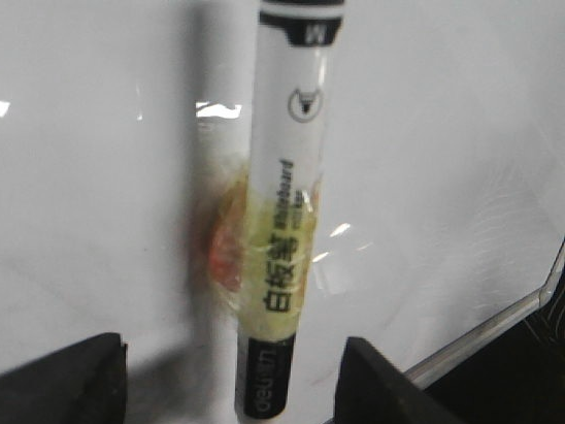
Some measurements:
**How far is the whiteboard at [57, 224] laterally from where the fingertips are? A rough figure will do.**
Roughly 3cm left for the whiteboard at [57, 224].

**What is the Euclidean distance from the gripper fingertips to the marker at [298, 30]? A rough figure will do.**
The gap is 7cm.

**What up/down adjustment of the end effector, in its own frame, centers it on the whiteboard at [57, 224]? A rough figure will do.**
Around 4cm up, I think.

